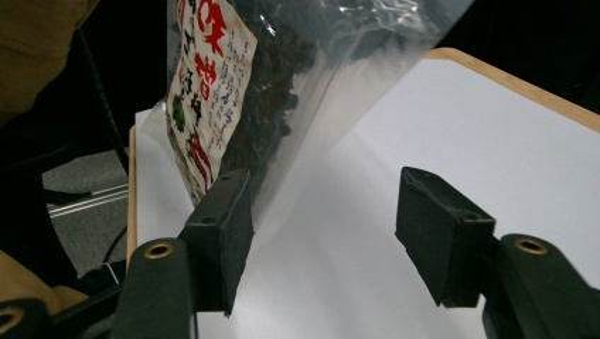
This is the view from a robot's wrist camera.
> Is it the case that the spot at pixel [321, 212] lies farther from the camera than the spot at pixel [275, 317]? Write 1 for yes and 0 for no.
1
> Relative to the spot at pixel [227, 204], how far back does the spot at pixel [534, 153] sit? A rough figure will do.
25 cm
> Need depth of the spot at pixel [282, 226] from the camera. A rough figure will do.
28 cm
